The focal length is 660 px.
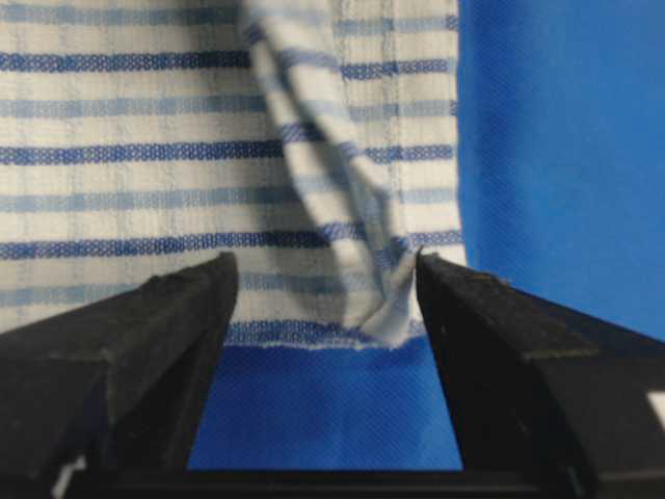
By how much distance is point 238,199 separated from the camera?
17.9 centimetres

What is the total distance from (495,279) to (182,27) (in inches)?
4.45

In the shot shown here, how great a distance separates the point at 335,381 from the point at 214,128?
7.6 cm

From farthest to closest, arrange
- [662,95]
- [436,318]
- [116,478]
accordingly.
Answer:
[662,95] → [436,318] → [116,478]

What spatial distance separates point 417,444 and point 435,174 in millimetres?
73

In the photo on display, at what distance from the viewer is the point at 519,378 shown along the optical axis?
0.096 metres

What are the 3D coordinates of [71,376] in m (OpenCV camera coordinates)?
(-0.034, 0.018, 0.090)

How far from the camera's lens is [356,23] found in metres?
0.187

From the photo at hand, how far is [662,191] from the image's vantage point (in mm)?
190

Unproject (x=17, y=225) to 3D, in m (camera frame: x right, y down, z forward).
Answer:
(-0.078, -0.005, 0.169)

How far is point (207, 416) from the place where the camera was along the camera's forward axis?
16.7 centimetres

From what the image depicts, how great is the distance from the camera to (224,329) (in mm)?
154

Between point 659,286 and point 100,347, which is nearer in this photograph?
point 100,347

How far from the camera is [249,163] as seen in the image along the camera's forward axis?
0.181 metres

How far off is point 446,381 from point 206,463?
65 mm

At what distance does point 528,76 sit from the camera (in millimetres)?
193

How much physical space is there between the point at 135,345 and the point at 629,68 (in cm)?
16.9

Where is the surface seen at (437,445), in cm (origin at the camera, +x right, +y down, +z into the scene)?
(3.0, 5.2, 17.0)

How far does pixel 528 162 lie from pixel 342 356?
76mm

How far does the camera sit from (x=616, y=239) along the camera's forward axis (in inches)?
7.31

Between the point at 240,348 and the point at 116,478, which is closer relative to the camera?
the point at 116,478

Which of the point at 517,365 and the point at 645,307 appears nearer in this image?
the point at 517,365

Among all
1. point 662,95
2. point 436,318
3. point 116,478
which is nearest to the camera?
point 116,478
